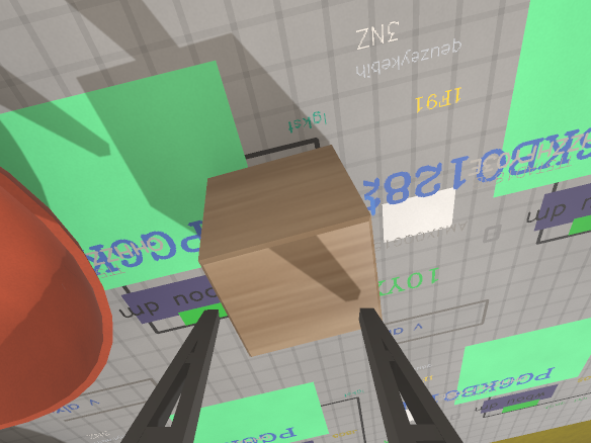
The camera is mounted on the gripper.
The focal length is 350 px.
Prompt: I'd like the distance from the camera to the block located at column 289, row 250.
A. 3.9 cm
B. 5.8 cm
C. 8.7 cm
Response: C

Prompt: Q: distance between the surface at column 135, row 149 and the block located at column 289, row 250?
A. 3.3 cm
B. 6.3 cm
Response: B

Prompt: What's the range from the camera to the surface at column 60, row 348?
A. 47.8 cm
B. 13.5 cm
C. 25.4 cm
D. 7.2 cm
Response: B

